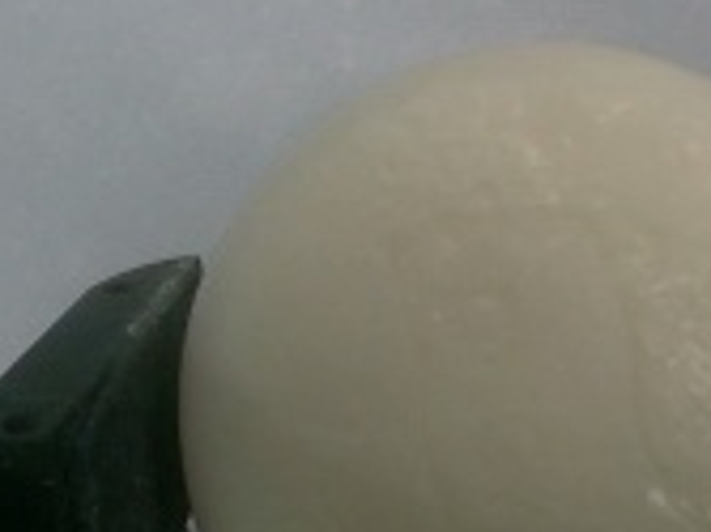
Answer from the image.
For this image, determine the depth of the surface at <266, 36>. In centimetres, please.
~11.3cm

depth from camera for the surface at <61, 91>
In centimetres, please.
~11.6cm

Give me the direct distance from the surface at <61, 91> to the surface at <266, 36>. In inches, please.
~1.0in

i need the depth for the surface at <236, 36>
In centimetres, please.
~11.3cm

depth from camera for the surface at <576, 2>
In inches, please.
~4.2in

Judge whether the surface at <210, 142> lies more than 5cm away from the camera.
Yes

